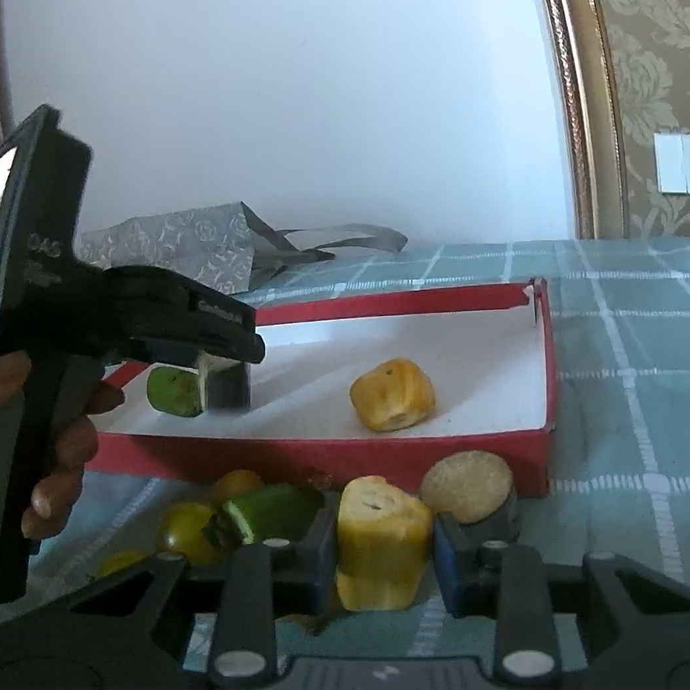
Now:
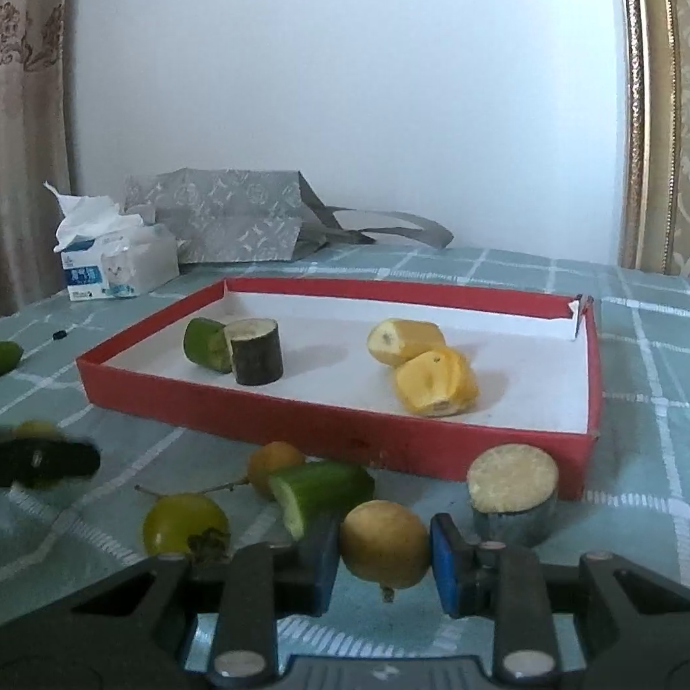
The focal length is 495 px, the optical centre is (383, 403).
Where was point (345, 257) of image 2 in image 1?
[302, 278]
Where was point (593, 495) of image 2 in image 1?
[563, 485]
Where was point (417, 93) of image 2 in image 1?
[350, 102]
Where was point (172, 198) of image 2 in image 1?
[124, 249]
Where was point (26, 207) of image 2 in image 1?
out of view
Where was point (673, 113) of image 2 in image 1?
[606, 75]
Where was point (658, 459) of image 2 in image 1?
[630, 434]
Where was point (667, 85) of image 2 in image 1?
[595, 48]
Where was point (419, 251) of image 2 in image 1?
[375, 260]
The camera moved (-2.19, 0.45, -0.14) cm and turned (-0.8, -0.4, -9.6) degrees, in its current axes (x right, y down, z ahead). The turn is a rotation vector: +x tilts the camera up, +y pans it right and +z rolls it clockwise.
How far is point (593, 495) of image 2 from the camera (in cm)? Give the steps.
Same point in image 1: (563, 485)
Lens distortion: too large to triangulate
Estimated depth ≈ 21.4 cm
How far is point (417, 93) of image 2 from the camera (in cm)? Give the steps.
Same point in image 1: (350, 102)
Lens distortion: too large to triangulate
Estimated depth ≈ 72.0 cm
